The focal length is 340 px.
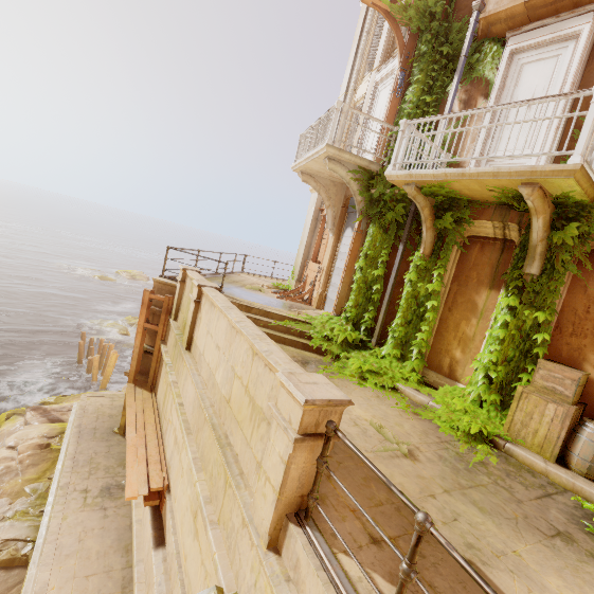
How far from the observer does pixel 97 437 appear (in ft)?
34.5

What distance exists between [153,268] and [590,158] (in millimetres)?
75135

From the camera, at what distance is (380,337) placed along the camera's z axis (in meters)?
9.35

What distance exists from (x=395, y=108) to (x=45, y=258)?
61237 millimetres

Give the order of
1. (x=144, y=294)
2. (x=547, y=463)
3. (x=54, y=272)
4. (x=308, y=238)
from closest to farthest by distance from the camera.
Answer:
(x=547, y=463) → (x=144, y=294) → (x=308, y=238) → (x=54, y=272)

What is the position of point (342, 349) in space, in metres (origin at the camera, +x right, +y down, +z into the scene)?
(1.21, 1.39, 8.76)

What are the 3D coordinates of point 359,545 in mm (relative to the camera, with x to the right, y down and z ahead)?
(573, 2253, 3002)

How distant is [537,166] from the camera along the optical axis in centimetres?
503

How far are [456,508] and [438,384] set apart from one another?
4.27 m

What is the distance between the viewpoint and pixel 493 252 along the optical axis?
23.7 feet

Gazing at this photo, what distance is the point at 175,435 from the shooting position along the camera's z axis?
7.23m

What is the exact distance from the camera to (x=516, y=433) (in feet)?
18.9

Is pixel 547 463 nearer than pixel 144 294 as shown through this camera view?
Yes

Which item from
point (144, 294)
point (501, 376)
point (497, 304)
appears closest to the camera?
point (501, 376)

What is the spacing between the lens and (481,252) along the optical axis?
7.45 m

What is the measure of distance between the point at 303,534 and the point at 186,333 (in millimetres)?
5653

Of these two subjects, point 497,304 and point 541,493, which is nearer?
point 541,493

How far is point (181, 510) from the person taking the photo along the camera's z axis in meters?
5.89

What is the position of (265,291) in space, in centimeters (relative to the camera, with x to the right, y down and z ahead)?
(-124, -20, 1374)

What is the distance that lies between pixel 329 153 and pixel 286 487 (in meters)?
8.16

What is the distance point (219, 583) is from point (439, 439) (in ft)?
12.4

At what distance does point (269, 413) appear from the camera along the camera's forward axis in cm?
379
